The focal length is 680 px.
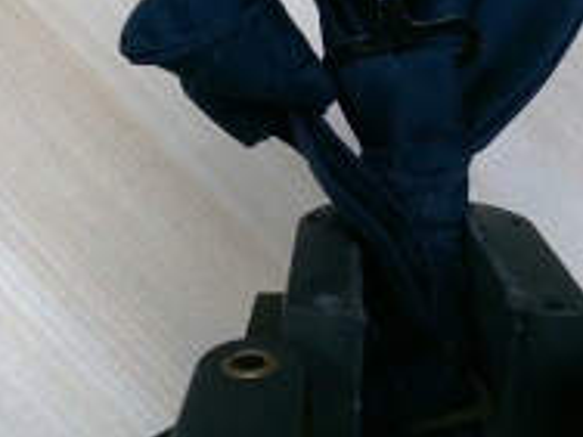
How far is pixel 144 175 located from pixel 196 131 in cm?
1.7

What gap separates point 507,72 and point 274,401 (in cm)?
5.6

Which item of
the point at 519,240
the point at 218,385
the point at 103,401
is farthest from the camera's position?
the point at 103,401

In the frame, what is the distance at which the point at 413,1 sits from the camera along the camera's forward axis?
3.53 inches

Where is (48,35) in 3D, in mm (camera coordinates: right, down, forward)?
(-62, -47, 180)

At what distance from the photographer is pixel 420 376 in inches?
3.51

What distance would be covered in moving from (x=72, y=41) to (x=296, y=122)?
108 mm

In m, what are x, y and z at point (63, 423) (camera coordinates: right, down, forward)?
(-0.054, 0.049, 0.165)

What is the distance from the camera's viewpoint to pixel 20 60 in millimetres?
178

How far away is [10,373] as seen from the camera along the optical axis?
0.166 m

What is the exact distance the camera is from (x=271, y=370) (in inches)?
2.77

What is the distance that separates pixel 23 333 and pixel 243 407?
120 mm

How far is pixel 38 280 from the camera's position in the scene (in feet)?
0.558

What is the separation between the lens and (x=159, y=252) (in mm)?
172

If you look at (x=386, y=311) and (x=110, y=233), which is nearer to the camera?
(x=386, y=311)

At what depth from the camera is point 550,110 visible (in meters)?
0.183

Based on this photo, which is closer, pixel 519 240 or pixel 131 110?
pixel 519 240
